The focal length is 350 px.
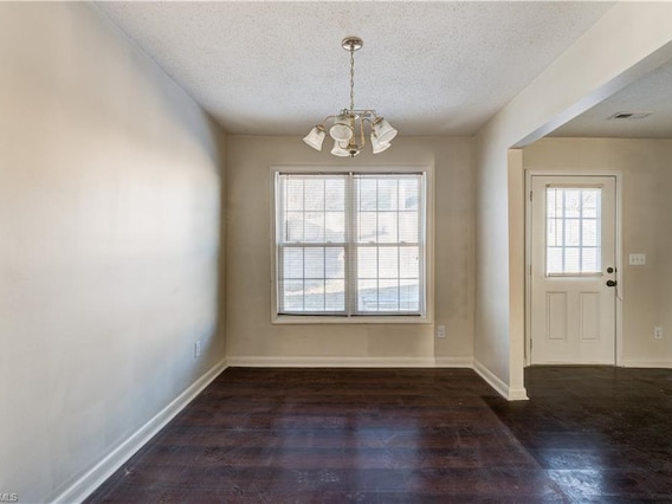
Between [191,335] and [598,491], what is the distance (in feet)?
9.60

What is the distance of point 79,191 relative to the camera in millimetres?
1775

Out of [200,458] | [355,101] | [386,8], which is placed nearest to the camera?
[386,8]

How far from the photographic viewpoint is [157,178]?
247 cm

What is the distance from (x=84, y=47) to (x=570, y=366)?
15.8 feet

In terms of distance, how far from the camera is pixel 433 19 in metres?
1.87

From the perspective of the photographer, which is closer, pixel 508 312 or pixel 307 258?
pixel 508 312

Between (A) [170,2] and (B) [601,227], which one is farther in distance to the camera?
(B) [601,227]

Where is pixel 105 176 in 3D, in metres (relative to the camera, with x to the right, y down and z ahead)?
(-1.25, -0.41, 1.96)

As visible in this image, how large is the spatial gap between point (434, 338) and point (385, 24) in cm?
304

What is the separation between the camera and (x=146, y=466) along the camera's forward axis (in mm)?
2078

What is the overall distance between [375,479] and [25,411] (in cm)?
167

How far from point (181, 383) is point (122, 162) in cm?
176

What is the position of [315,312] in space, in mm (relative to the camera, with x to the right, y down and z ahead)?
(-227, 683, 3955)

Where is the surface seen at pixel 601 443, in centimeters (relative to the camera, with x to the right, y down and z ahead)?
(174, 125, 226)

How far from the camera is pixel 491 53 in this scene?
221 cm

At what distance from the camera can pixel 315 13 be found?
72.7 inches

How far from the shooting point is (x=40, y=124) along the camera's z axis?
5.08 feet

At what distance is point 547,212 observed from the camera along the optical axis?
380 cm

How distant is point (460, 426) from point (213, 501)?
1.67m

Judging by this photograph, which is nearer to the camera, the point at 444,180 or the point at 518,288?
the point at 518,288

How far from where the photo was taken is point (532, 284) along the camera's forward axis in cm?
379

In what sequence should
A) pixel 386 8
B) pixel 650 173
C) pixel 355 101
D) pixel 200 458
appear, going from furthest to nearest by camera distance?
pixel 650 173
pixel 355 101
pixel 200 458
pixel 386 8
